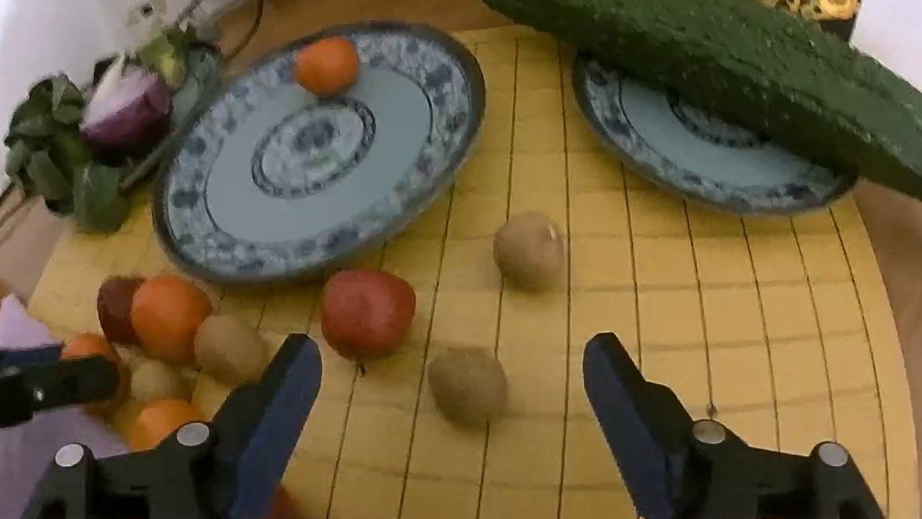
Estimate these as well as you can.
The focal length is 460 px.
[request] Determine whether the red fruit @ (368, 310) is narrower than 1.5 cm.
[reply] no
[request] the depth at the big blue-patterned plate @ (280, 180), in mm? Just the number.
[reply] 211
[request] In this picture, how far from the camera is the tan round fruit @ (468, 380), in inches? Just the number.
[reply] 5.2
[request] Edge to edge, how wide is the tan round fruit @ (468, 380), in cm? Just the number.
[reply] 2.4
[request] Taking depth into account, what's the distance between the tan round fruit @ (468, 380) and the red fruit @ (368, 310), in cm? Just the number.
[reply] 3.7
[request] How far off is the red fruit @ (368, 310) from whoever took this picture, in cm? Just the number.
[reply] 13.6
